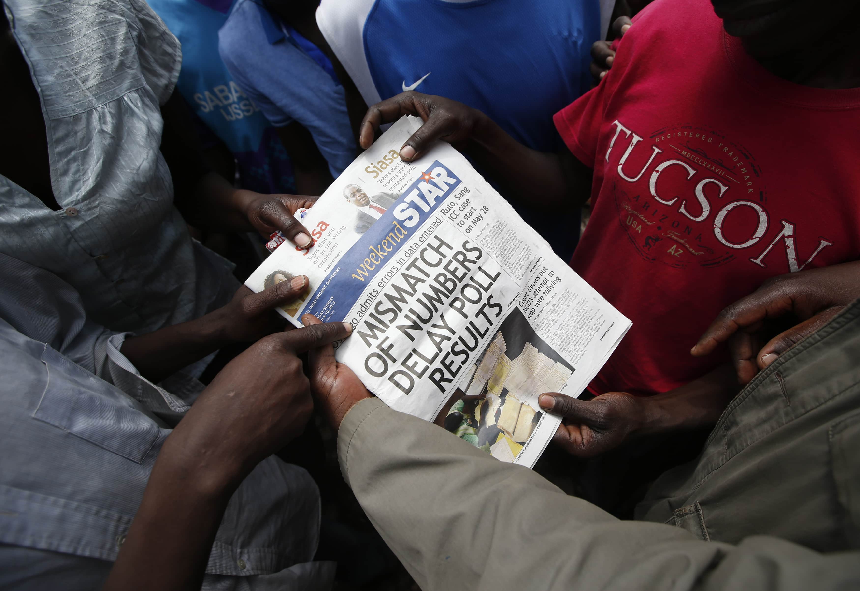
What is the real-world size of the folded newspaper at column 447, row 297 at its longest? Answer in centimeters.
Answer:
Looks like 37 cm.
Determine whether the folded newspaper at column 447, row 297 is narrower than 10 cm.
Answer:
No
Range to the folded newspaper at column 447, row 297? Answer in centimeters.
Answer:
Approximately 55 cm.
